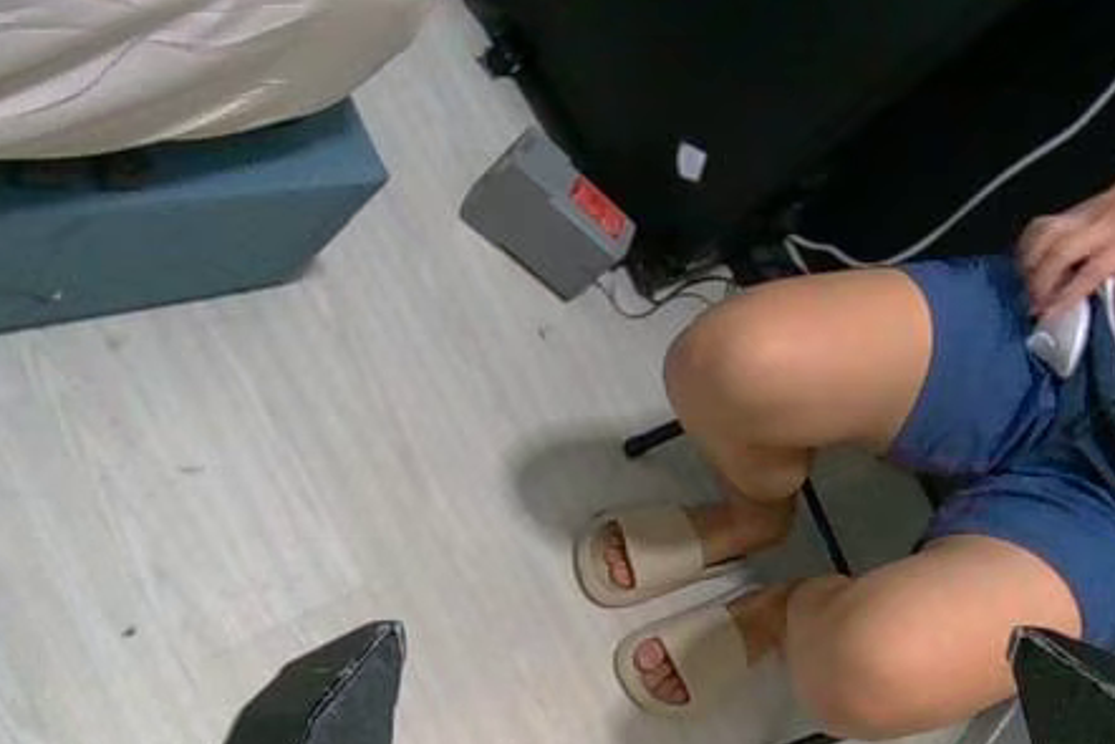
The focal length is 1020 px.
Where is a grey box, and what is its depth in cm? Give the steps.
Pixel: (533, 203)
Edge pixels: (492, 165), (602, 273)
Size in pixels = sqrt((602 - 492)**2 + (273 - 165)**2) = 154 px
True size ~ 17.3 cm
Depth = focal length * true size / size in pixels = 1020 * 17.3 / 154 = 114.6 cm
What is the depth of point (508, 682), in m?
1.02
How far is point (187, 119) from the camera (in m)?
0.65
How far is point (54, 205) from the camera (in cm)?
65.9
